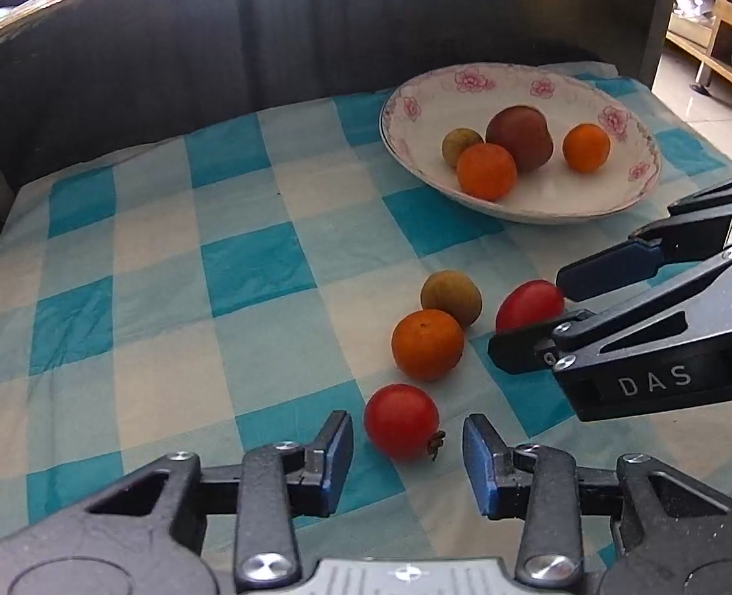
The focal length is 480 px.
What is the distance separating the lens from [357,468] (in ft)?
0.589

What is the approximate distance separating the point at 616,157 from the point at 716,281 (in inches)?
8.37

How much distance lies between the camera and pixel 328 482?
0.333 feet

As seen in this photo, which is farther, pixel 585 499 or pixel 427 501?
pixel 427 501

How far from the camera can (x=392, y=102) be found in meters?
0.295

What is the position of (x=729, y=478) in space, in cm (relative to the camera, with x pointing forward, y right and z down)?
(15.5, 15.7, 7.9)

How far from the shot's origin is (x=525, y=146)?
26.1cm

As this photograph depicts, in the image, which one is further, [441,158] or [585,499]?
[441,158]

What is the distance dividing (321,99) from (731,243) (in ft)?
0.961

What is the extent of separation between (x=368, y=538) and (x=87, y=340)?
172 mm

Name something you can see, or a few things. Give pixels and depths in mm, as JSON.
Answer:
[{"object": "greenish fruit", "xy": [451, 297], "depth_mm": 208}, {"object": "floral plate", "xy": [539, 85], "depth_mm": 323}]

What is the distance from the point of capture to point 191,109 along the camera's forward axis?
1.036 feet

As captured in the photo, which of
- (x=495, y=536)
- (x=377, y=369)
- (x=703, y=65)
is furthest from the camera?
(x=703, y=65)

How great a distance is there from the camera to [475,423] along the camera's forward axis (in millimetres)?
129

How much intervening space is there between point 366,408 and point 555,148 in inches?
8.86

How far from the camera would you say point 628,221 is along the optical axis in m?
0.260

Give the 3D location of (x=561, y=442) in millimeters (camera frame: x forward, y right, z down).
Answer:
(180, 79, 59)

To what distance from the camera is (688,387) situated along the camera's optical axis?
96mm
